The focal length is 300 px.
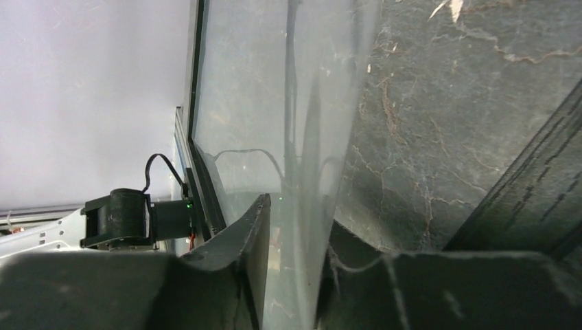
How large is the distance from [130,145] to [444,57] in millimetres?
740

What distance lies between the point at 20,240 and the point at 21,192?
1.111 feet

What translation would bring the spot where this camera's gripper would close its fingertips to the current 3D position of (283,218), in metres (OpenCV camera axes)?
(-0.003, 0.022, 0.069)

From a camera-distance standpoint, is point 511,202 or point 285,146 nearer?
point 511,202

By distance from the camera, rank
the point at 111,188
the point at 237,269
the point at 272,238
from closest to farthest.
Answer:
1. the point at 237,269
2. the point at 272,238
3. the point at 111,188

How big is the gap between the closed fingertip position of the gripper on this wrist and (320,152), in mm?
38

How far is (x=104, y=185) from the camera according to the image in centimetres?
73.8

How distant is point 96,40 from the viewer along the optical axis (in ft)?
1.809

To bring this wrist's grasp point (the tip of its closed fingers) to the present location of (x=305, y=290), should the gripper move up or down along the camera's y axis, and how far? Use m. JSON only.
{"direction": "down", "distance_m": 0.064}

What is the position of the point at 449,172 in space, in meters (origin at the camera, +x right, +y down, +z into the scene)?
(0.055, 0.002, 0.101)

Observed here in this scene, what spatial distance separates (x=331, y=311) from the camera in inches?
3.39

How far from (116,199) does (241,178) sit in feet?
0.781

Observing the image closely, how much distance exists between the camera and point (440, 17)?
0.102 meters

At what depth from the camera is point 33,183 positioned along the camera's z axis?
2.190 ft

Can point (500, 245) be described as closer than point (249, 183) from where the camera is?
Yes

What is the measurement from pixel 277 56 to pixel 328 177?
103 millimetres

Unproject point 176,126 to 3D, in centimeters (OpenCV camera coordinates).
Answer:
(-27.3, -9.6, 71.2)

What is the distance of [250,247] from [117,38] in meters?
0.630

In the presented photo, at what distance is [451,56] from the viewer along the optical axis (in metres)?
0.099

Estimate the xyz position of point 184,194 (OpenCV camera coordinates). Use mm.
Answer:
(-188, 52, 532)

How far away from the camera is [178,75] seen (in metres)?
0.646

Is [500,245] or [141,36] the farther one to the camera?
[141,36]

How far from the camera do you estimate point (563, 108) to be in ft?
0.242

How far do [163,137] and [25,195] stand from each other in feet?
1.094

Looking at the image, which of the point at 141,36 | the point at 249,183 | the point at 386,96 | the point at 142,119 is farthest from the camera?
the point at 142,119

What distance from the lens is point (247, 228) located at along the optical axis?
9.8 cm

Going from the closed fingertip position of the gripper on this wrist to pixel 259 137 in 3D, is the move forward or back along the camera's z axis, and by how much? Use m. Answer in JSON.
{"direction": "forward", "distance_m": 0.102}
